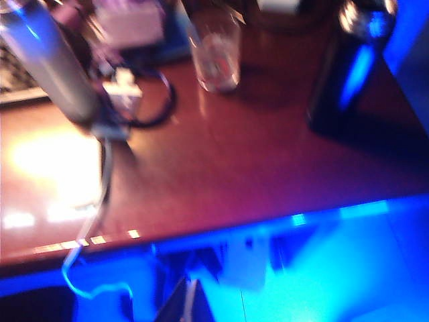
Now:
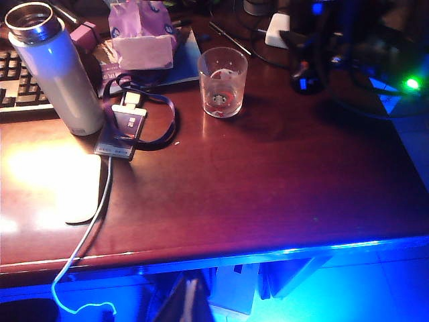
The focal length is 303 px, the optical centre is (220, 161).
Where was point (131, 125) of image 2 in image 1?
[126, 104]
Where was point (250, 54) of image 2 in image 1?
[244, 22]
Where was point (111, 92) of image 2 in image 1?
[102, 71]
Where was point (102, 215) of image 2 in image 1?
[105, 199]
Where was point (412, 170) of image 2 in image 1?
[419, 129]
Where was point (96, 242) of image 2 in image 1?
[102, 226]
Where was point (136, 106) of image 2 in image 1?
[129, 84]
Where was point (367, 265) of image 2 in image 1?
[377, 231]
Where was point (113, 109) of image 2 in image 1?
[106, 89]
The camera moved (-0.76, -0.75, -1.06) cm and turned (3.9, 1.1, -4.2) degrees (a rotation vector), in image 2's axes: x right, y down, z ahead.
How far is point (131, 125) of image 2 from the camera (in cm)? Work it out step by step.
Match in image 1: (126, 104)
Lens distortion: small
With the camera's turn undone = (126, 104) rotated by (-3.9, -1.1, 4.2) degrees = (124, 118)
Disparity in x = 124 - 131 = -7 px, too small to triangulate
Estimated depth ~ 52.1 cm
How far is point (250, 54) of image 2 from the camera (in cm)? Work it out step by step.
Match in image 1: (244, 22)
Lens distortion: small
With the camera's turn undone = (244, 22) rotated by (-3.9, -1.1, 4.2) degrees = (247, 48)
Disparity in y = 48 - 54 = -6 px, too small to triangulate
Estimated depth ~ 62.4 cm
